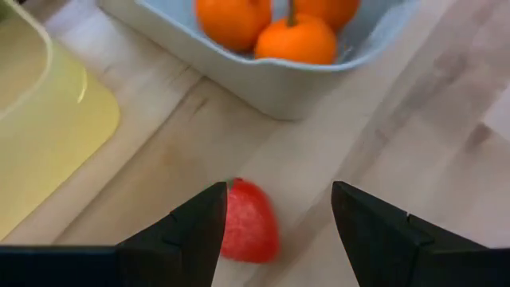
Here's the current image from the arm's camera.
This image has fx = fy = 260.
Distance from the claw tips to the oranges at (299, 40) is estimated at 7.2 centimetres.
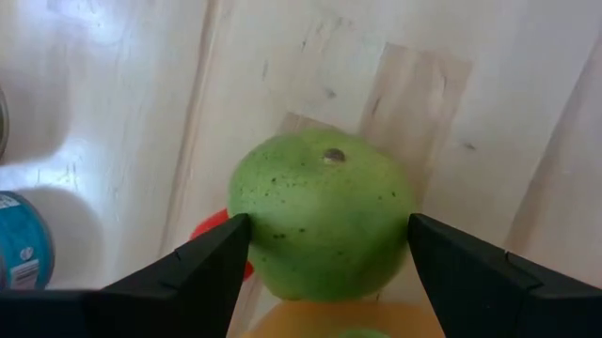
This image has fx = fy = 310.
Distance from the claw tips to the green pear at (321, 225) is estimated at 1.4 centimetres.
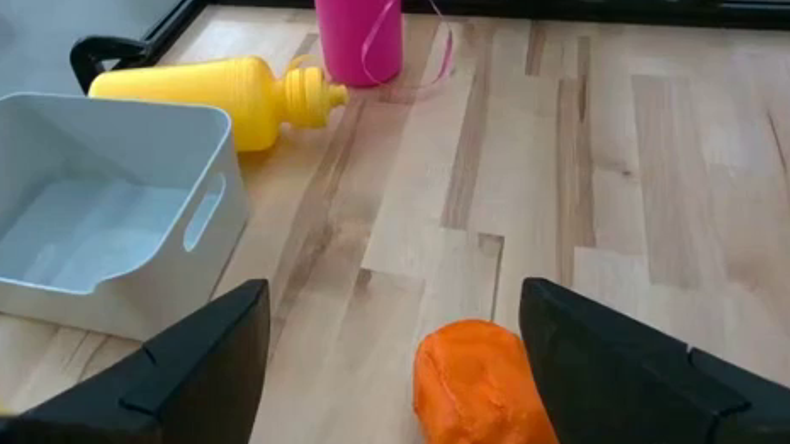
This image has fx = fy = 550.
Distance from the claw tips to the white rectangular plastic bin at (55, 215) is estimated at 38.4 centimetres.
